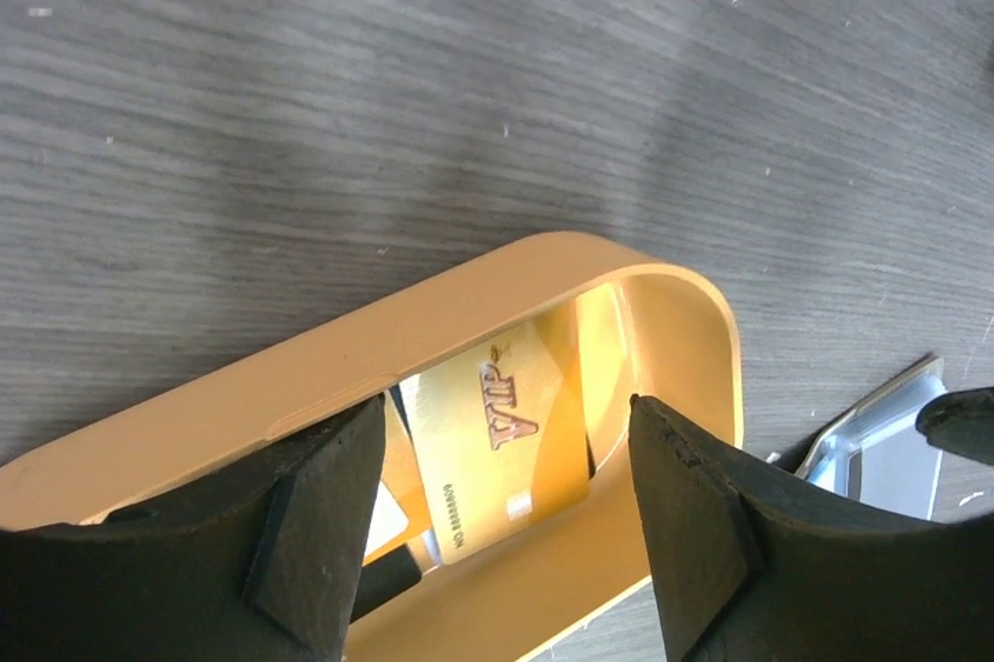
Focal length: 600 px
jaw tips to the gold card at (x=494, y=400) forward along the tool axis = 0.9 cm
